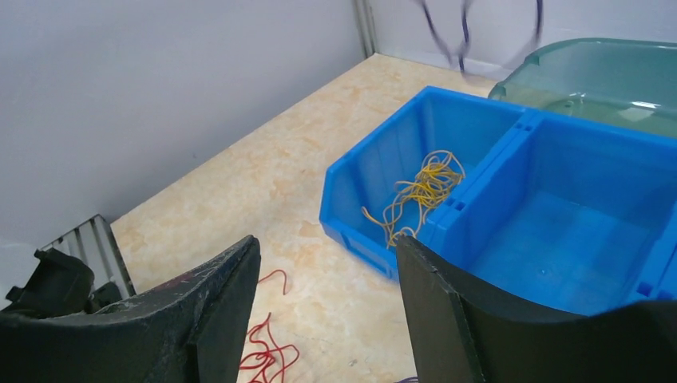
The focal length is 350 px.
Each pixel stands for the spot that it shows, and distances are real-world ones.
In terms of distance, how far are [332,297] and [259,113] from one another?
0.52m

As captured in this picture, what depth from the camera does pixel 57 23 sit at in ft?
1.70

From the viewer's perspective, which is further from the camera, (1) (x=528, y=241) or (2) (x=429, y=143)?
(2) (x=429, y=143)

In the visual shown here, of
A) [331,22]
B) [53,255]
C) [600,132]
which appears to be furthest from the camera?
[331,22]

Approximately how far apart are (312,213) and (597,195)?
0.36 metres

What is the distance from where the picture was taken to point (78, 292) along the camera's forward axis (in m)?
0.38

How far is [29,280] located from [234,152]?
0.41m

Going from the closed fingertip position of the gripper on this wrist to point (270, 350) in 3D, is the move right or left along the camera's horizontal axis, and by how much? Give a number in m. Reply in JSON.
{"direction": "left", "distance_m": 0.073}

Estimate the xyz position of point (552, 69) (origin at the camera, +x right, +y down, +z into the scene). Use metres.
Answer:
(0.334, -0.195, 0.532)

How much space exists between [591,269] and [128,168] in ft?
2.47

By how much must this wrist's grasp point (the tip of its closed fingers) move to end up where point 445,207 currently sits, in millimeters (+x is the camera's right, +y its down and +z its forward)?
(105, -8, 177)

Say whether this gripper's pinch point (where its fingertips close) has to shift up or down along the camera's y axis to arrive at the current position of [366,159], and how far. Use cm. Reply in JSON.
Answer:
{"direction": "up", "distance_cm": 6.3}

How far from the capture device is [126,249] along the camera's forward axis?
0.58m

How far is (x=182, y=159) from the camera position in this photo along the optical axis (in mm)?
722

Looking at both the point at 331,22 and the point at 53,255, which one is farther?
the point at 331,22

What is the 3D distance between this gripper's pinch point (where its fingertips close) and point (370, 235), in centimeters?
31.7

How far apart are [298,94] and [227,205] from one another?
1.203ft

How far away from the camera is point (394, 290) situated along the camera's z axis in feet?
1.32

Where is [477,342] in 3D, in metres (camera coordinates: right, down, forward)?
(0.028, 0.030, 0.070)

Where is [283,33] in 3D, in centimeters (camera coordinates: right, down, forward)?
(-11.9, -34.8, 74.7)

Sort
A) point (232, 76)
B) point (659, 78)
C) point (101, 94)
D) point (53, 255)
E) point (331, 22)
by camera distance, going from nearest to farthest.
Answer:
point (53, 255)
point (659, 78)
point (101, 94)
point (232, 76)
point (331, 22)

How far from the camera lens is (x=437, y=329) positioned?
0.312ft

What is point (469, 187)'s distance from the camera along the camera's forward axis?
335 mm

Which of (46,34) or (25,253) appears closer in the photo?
(25,253)

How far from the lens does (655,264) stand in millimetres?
243

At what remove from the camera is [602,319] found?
0.04 meters

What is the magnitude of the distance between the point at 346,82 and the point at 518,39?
35.7 cm
